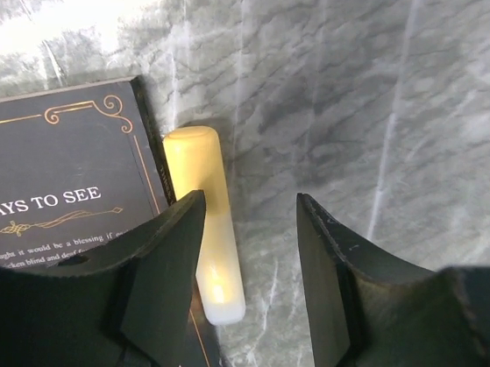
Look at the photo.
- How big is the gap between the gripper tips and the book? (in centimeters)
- Around 8.0 cm
